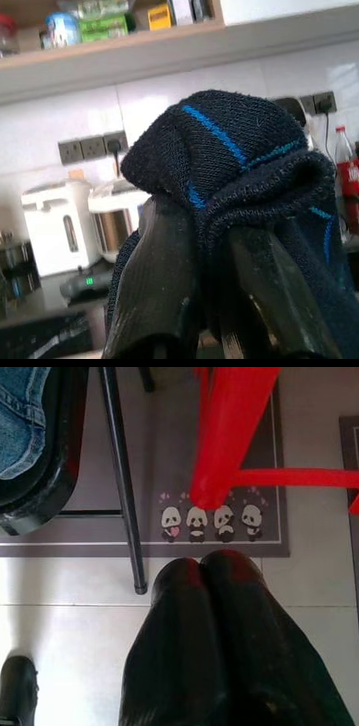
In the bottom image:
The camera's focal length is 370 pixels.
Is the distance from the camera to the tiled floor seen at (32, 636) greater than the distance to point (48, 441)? yep
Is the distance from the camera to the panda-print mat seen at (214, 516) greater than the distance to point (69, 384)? yep
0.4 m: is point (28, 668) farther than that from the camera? yep
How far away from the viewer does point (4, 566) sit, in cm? approx. 68.5 cm
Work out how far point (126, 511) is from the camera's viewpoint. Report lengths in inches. approx. 20.4 in
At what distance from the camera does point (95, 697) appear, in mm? approx. 627 mm
